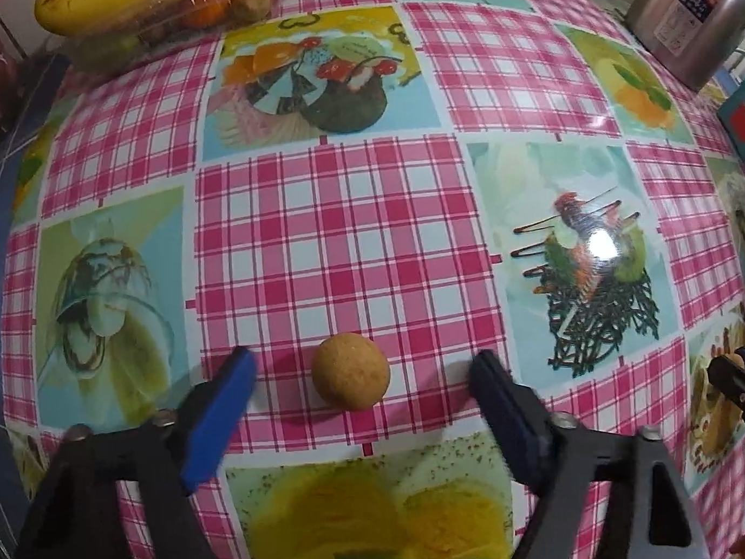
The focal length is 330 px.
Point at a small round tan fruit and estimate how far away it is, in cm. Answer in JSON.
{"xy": [351, 371], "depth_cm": 9.7}
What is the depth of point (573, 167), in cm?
14.3
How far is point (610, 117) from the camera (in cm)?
15.4
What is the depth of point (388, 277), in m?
0.128
